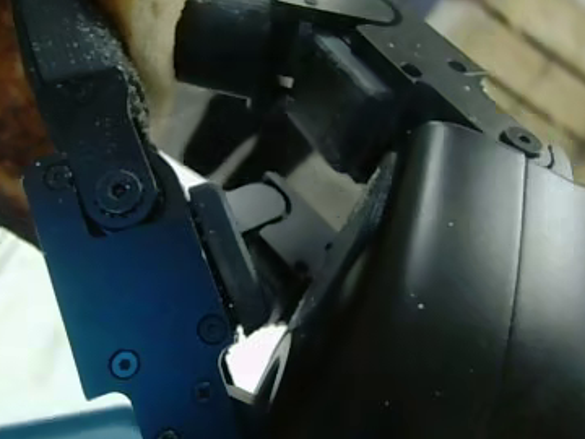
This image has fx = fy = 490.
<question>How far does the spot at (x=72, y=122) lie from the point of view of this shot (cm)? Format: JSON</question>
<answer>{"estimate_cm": 7.1}</answer>
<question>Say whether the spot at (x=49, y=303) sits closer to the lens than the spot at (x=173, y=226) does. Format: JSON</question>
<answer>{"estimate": false}</answer>
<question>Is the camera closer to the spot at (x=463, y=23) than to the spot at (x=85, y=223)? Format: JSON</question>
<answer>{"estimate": false}</answer>
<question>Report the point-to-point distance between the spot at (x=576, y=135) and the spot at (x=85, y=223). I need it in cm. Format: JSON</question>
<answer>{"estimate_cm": 328.4}</answer>
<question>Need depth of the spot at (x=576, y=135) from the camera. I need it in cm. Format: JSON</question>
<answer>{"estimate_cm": 287.1}</answer>
